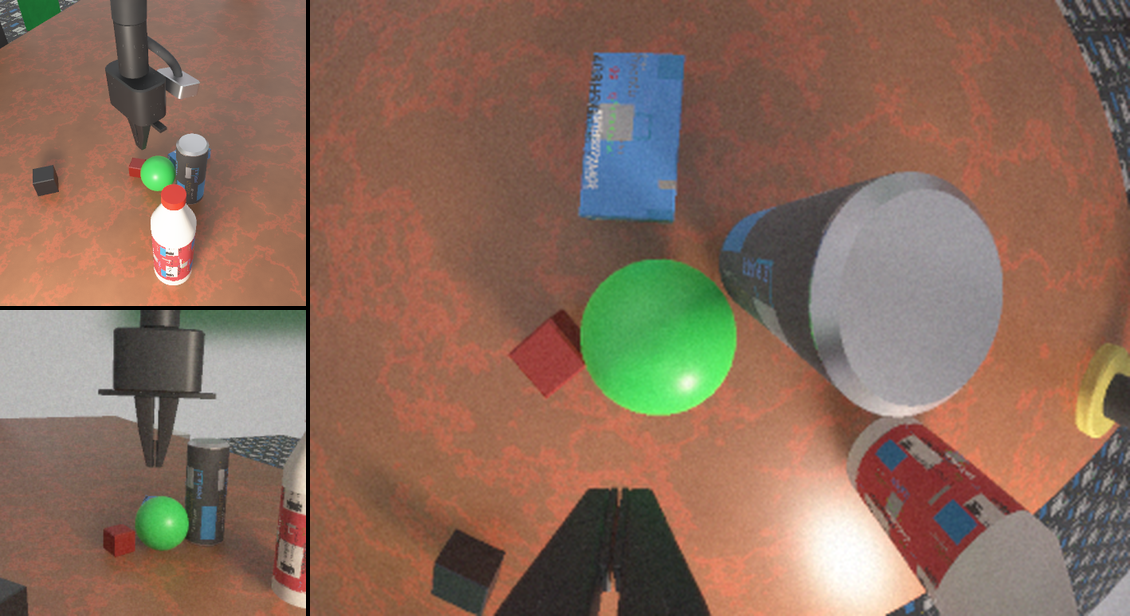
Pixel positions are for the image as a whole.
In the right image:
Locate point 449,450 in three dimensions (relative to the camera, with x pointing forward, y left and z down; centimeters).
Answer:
(19.7, 16.5, 8.7)

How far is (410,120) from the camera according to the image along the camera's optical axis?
16.4 centimetres

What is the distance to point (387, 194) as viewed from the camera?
16.8cm

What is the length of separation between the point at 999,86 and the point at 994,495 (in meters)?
0.258

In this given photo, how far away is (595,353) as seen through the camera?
14.5 cm

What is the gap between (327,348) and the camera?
0.173 m

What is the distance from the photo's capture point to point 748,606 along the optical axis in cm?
24.7

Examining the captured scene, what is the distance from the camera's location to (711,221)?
0.653 ft

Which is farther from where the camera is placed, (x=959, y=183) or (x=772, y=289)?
(x=959, y=183)

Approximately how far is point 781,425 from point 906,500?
0.083 m

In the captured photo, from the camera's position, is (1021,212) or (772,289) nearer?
(772,289)

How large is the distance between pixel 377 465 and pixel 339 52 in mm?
295

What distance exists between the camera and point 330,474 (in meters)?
0.184

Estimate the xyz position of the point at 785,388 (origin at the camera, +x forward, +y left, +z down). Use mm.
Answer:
(219, -37, 44)

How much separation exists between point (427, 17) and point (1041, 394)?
511 mm

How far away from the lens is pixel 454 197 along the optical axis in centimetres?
17.6
